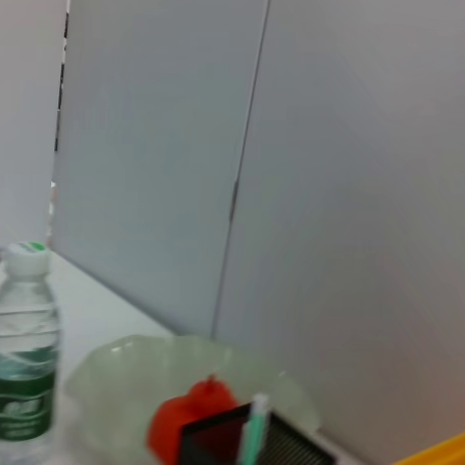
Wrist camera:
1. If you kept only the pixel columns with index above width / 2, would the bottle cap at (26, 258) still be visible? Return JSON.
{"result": "no"}
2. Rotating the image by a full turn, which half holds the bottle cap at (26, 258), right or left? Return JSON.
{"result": "left"}
